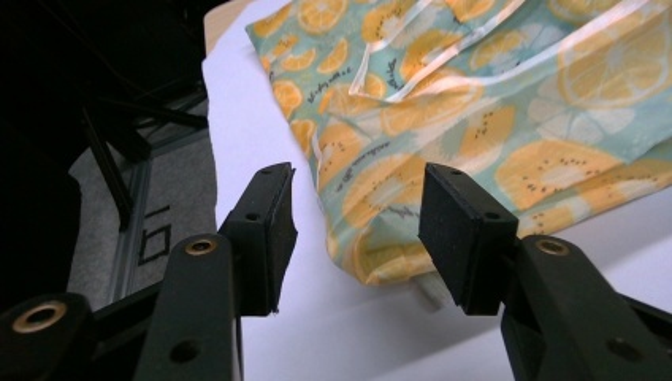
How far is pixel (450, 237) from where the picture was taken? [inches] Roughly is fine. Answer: 4
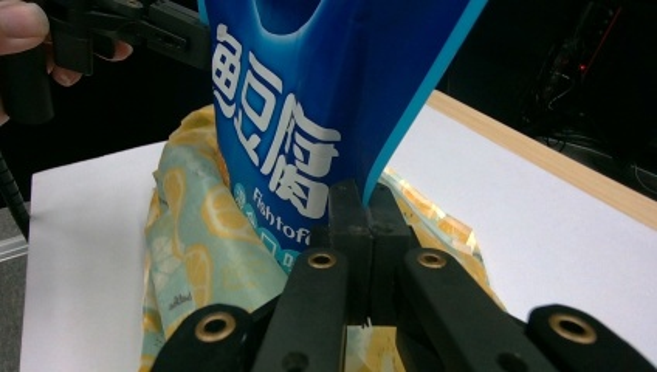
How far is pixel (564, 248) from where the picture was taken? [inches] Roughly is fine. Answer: 12
